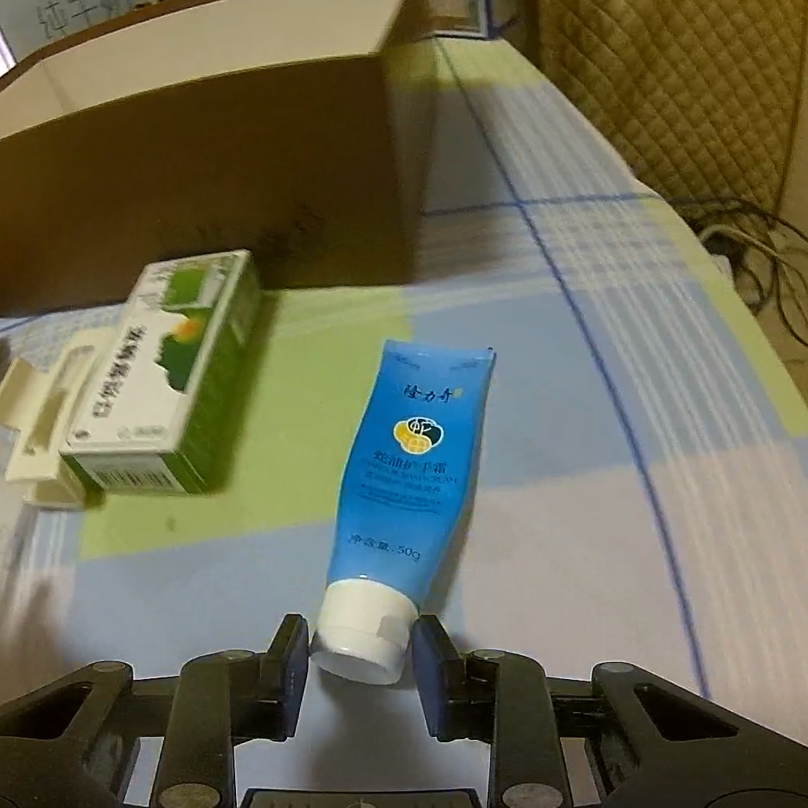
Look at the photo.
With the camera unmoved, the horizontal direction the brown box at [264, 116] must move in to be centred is right.
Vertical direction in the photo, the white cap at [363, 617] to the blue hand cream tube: up.
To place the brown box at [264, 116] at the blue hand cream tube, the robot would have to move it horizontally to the right in the image.
